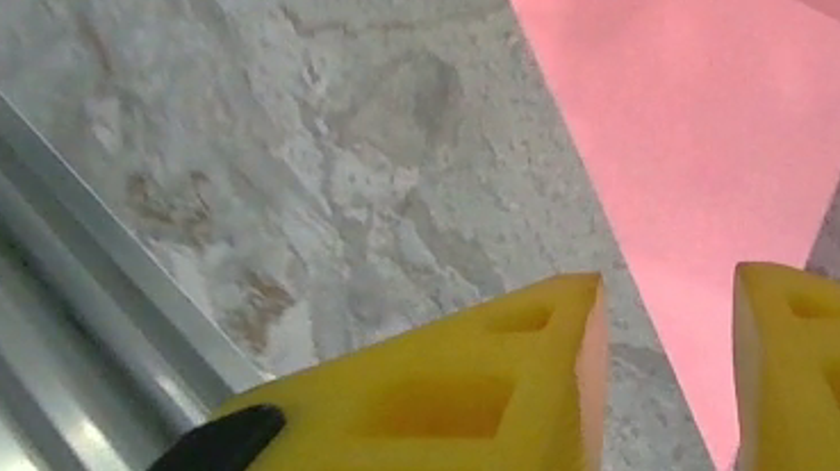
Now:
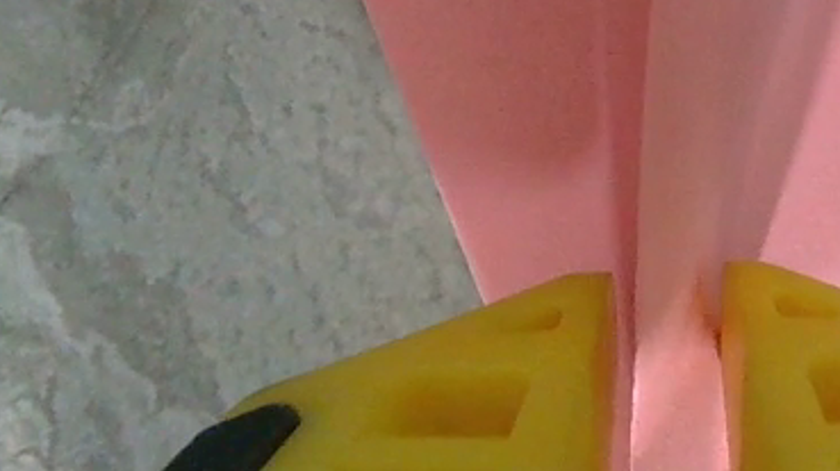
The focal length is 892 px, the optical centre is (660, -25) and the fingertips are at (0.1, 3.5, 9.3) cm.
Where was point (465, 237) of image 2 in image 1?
[602, 198]
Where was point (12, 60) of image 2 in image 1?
[392, 143]
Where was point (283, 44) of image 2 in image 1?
[504, 112]
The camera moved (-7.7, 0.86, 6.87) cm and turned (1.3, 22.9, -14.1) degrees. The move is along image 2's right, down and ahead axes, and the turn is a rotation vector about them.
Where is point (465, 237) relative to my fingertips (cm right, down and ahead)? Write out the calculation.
In image 1: (602, 198)
Lens distortion: small
Without the rotation = (602, 198) rotated by (-1.3, -22.9, 14.1) degrees = (148, 178)
Disparity in x = 148 - 465 = -317 px
Pixels from centre = 148 - 660 = -512 px
Depth = (focal length * move right - pixels from centre * move ahead) / disparity = (892 * (-7.7) - (-512) * 6.87) / (-317) = (-6868.4 - (-3517.44)) / (-317) = -3350.96 / (-317) = 10.6 cm
Right of the camera = (x - centre x) * depth / focal length = (465 - 660) * 10.6 / 892 = -2.3 cm
Down from the camera = (y - centre y) * depth / focal length = (237 - (-25)) * 10.6 / 892 = 3.1 cm
Offset = (right, down, depth) - fingertips = (-2.3, 3.1, 10.6) - (0.1, 3.5, 9.3) = (-2.4, -0.4, 1.3) cm
Between the fingers? maybe
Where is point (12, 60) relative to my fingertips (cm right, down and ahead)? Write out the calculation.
In image 1: (392, 143)
Lens distortion: small
Without the rotation = (392, 143) rotated by (-1.3, -22.9, 14.1) degrees = (-127, 69)
Disparity in x = -127 - 12 = -139 px
Pixels from centre = -127 - 660 = -787 px
Depth = (focal length * move right - pixels from centre * move ahead) / disparity = (892 * (-7.7) - (-787) * 6.87) / (-139) = (-6868.4 - (-5406.69)) / (-139) = -1461.71 / (-139) = 10.5 cm
Right of the camera = (x - centre x) * depth / focal length = (12 - 660) * 10.5 / 892 = -7.6 cm
Down from the camera = (y - centre y) * depth / focal length = (60 - (-25)) * 10.5 / 892 = 1.0 cm
Offset = (right, down, depth) - fingertips = (-7.6, 1.0, 10.5) - (0.1, 3.5, 9.3) = (-7.7, -2.5, 1.2) cm
Between the fingers? no
